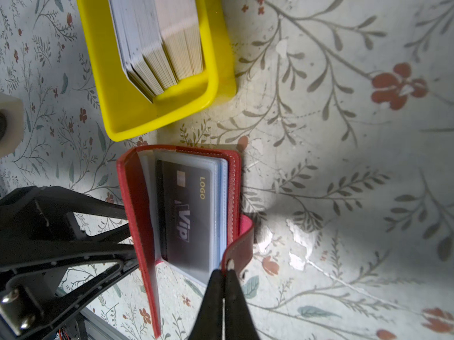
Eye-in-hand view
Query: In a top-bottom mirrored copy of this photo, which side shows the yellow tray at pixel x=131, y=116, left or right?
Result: Left
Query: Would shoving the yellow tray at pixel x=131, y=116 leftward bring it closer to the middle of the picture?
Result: No
